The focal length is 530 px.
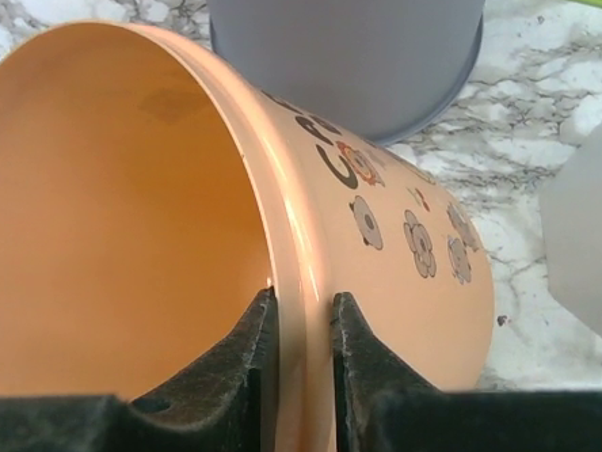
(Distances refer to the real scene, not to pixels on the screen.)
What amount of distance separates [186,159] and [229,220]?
47mm

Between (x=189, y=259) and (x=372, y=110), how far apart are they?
0.620 ft

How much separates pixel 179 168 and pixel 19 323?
0.118 metres

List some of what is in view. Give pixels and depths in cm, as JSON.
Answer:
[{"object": "matte grey cylindrical tub", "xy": [345, 2], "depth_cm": 28.5}, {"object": "large container", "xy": [99, 219], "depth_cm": 30.3}]

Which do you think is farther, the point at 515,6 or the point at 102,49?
the point at 515,6

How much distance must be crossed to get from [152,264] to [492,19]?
1.234 feet

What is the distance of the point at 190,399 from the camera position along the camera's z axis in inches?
3.06

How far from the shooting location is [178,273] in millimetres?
323

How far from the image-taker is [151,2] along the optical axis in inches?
20.21

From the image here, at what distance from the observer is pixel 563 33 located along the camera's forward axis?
473mm

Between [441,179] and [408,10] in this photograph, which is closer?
[408,10]

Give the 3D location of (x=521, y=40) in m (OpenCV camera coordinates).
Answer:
(0.202, -0.170, 0.476)

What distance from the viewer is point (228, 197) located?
314mm

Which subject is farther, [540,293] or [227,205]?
[540,293]

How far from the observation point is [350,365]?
0.299 feet

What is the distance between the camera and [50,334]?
11.64 inches

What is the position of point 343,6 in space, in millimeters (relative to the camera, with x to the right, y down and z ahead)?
(23, -119, 288)

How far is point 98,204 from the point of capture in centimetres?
29.9
